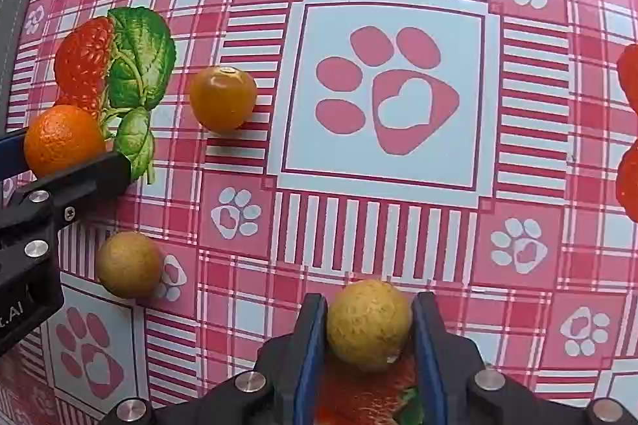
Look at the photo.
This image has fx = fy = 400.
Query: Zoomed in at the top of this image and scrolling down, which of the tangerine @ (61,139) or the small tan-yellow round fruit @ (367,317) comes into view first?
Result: The tangerine.
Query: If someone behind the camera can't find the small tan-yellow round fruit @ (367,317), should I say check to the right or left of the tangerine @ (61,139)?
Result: Right.
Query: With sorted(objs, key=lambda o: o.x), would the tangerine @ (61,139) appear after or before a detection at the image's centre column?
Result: Before.
